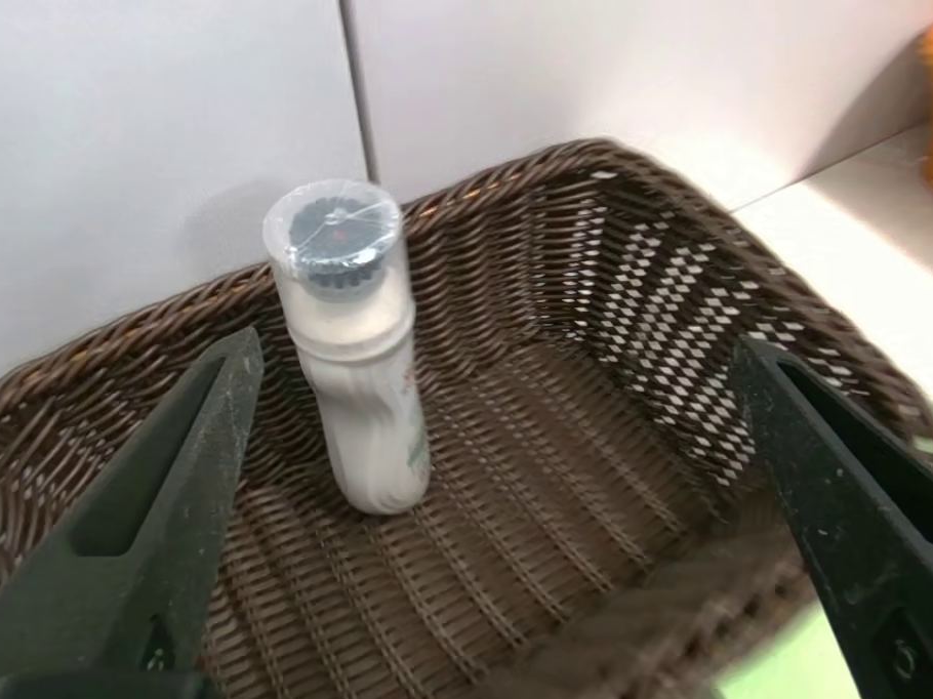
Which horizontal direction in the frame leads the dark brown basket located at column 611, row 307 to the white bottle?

Left.

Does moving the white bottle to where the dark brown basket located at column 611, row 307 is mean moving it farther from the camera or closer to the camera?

Farther.

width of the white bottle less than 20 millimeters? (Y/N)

N.

